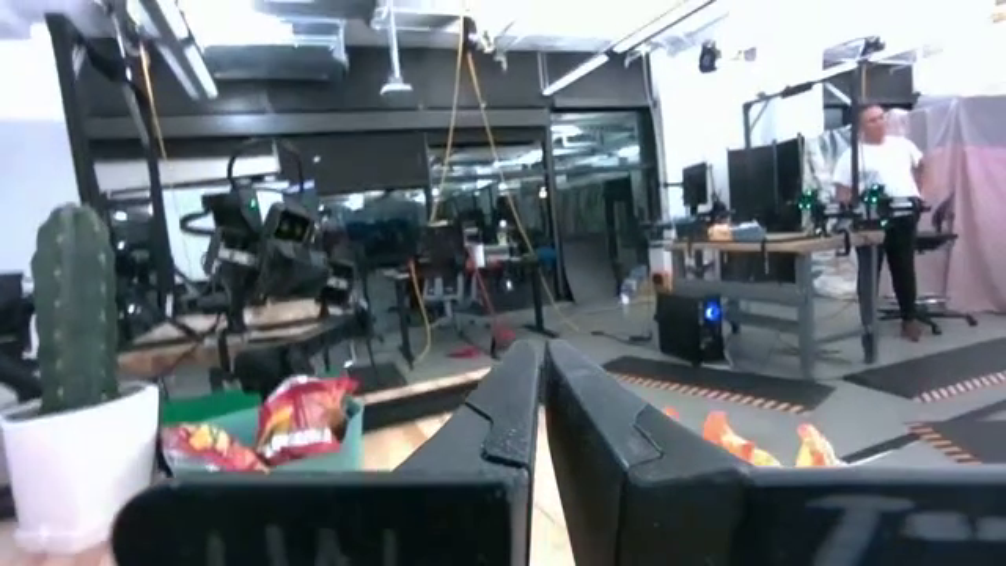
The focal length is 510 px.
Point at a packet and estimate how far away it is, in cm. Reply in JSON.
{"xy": [302, 415], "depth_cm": 55.5}
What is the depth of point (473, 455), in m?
0.061
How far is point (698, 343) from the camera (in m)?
3.648
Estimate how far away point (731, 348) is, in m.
3.772
